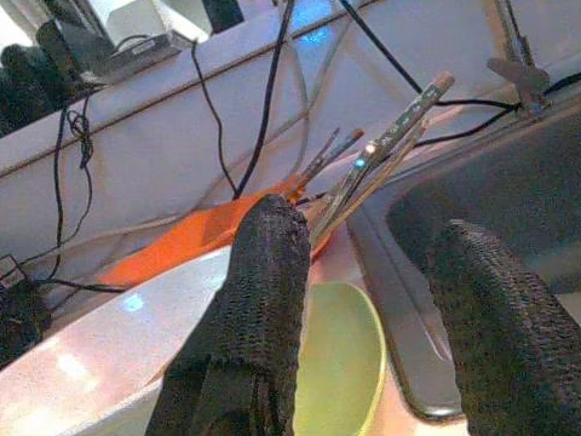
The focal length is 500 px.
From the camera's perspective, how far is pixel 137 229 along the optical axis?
0.646 metres

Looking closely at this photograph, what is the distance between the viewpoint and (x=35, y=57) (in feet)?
2.209

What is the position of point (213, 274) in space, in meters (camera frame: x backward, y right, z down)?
(-0.271, -0.041, 0.031)

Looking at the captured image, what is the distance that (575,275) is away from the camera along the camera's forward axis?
519mm

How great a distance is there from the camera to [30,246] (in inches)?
26.46

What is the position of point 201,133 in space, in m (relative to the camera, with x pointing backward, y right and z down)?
(-0.616, -0.109, -0.103)

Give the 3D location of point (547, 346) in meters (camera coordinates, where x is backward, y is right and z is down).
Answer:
(-0.061, 0.033, 0.017)

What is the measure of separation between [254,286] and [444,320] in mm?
40

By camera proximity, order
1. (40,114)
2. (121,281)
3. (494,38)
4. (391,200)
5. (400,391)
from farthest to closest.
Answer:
(40,114), (494,38), (391,200), (121,281), (400,391)

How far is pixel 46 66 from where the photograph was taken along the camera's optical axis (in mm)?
675

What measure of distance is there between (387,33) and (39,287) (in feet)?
1.805

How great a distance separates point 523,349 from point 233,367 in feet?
0.125

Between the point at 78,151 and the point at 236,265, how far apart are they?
0.616 m

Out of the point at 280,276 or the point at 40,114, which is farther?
the point at 40,114

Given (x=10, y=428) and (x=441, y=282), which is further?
(x=10, y=428)

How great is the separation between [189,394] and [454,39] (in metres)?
0.611

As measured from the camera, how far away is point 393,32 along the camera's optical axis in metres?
0.583

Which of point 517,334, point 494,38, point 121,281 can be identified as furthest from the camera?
point 494,38

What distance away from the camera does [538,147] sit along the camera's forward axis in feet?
1.720

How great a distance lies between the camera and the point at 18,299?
2.028ft

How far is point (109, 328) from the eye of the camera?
0.271 m

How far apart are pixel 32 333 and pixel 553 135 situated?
0.609m

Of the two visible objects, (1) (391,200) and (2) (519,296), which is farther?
(1) (391,200)
